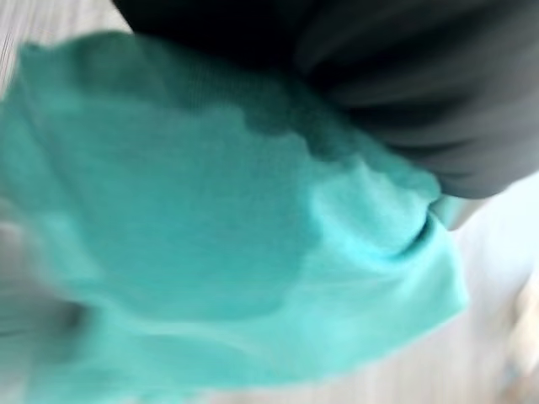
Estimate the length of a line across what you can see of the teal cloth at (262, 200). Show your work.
True size ≈ 14.0 cm
Edge pixels: (31, 228), (435, 180)
Size in pixels = √((435 - 31)² + (228 - 180)²) = 407 px
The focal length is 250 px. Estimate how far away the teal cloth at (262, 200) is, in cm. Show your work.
Depth = focal length × true size / size in pixels = 250 × 14.0 / 407 = 8.6 cm
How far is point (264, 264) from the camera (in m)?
0.084
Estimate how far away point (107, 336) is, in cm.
12.1
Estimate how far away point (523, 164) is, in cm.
7.9
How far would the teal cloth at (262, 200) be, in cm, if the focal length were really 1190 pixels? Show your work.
Depth = focal length × true size / size in pixels = 1190 × 14.0 / 407 = 40.9 cm
